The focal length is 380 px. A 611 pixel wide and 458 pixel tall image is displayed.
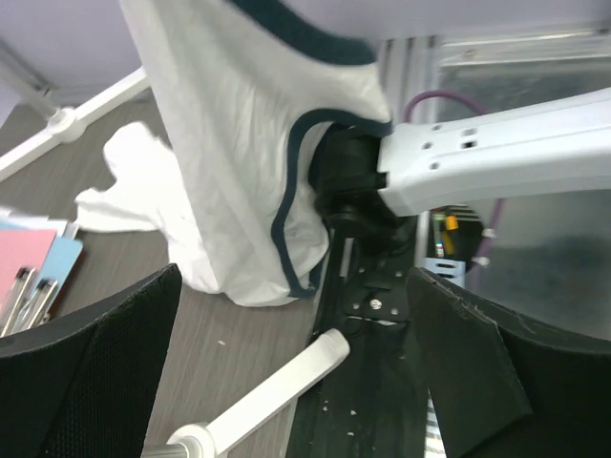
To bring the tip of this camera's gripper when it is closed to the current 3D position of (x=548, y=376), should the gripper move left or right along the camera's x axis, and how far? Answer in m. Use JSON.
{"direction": "right", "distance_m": 0.047}

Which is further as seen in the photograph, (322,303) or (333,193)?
(322,303)

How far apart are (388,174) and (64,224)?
48.2 centimetres

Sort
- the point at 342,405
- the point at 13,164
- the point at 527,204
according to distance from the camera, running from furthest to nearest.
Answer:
the point at 13,164, the point at 527,204, the point at 342,405

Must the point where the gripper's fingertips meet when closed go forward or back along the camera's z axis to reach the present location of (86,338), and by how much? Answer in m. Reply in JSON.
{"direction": "back", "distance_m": 0.065}

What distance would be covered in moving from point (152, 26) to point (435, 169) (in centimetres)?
19.3

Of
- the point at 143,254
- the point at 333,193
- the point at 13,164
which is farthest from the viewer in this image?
the point at 13,164

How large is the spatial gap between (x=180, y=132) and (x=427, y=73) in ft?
1.320

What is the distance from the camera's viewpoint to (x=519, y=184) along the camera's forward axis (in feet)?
0.826

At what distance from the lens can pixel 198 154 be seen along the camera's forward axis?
0.228 m

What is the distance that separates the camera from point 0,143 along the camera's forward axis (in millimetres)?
705

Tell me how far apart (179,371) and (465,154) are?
14.40 inches

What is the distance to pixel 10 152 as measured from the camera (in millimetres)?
688

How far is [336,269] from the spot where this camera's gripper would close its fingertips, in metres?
0.276

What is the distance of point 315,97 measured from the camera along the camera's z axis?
0.244 meters

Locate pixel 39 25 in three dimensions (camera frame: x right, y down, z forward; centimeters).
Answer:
(-47.5, -36.7, 66.1)

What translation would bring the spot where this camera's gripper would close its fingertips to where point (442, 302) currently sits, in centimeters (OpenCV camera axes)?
(4.6, 0.4, -3.3)

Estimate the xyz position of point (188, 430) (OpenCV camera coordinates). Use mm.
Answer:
(-115, 196, 363)

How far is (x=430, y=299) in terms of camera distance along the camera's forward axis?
0.415 feet

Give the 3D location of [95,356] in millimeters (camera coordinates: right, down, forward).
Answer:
(-49, 29, 87)

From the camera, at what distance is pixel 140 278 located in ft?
1.599

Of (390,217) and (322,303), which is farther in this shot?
(322,303)

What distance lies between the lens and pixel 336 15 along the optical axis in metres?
0.531

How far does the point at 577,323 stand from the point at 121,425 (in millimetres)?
380

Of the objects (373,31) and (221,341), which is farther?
(373,31)

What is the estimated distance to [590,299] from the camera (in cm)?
34.2

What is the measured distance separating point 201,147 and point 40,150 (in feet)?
1.918
